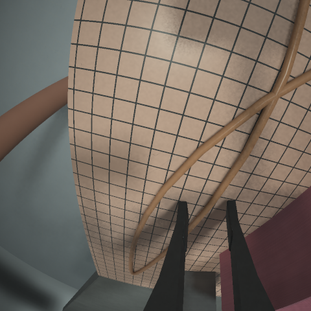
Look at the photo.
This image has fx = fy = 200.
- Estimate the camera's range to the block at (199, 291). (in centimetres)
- 17.8 centimetres
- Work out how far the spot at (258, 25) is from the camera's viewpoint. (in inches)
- 2.6 inches
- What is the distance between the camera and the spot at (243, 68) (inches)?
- 3.1 inches
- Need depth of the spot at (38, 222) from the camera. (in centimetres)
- 184.6 centimetres
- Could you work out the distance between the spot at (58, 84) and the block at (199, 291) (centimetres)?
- 68.3 centimetres
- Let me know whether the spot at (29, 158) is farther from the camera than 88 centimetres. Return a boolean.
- true
